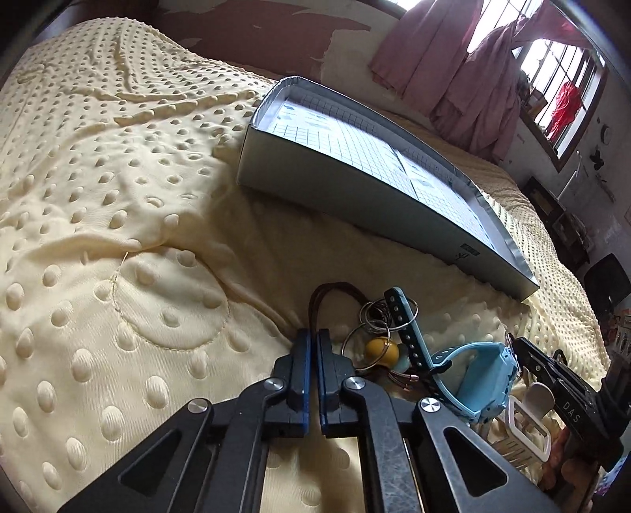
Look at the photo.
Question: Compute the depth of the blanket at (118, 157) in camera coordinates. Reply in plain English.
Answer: 10.5 centimetres, roughly.

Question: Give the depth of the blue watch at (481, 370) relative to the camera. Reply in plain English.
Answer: I'd say 12.3 centimetres.

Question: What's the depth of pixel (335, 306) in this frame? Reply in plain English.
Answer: Close to 12.2 centimetres.

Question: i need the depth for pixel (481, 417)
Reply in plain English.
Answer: 10.1 centimetres.

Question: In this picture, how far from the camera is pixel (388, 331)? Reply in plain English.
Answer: Maybe 11.6 centimetres.

